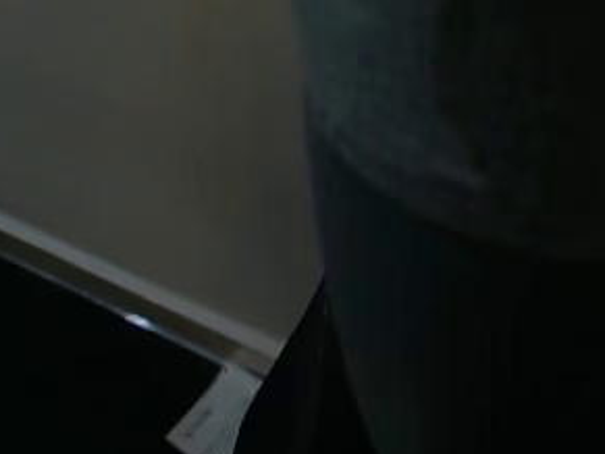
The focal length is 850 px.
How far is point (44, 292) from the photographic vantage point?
77.3cm

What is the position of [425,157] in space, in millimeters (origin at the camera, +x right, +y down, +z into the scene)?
(7, -4, 50)

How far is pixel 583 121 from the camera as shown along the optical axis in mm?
45

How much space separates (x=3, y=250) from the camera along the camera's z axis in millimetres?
794

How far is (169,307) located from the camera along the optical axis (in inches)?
26.32

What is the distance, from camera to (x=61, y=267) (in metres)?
0.739

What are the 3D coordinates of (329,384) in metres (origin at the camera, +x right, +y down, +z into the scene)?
(0.002, 0.012, 0.069)

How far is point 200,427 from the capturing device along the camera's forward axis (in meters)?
0.663

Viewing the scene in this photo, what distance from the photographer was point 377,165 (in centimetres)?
5.3

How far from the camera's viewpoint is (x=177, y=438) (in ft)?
2.181

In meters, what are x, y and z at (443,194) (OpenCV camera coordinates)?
(0.009, -0.002, 0.051)

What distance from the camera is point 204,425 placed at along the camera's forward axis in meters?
0.663
